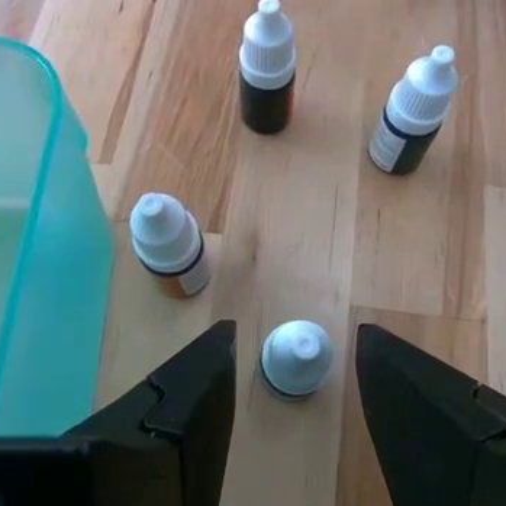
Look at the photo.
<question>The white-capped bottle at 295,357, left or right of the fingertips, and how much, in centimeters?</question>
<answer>0.3 to the left</answer>
